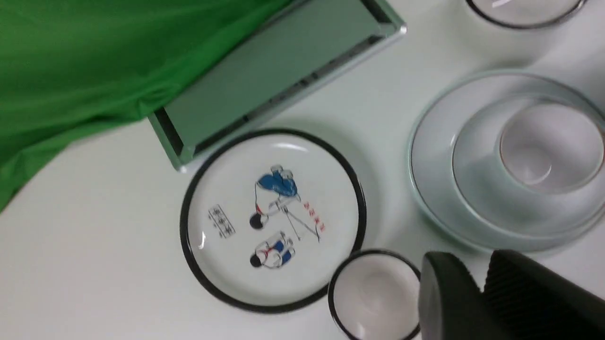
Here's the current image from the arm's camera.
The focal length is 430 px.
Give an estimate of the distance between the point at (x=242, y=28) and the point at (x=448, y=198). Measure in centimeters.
28.5 centimeters

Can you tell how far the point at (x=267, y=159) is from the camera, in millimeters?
442 millimeters

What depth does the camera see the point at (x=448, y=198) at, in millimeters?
391 millimeters

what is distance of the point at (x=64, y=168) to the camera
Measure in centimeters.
50.1 centimeters

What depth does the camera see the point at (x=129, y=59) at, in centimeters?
45.5 centimeters

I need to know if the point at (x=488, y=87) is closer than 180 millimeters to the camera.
no

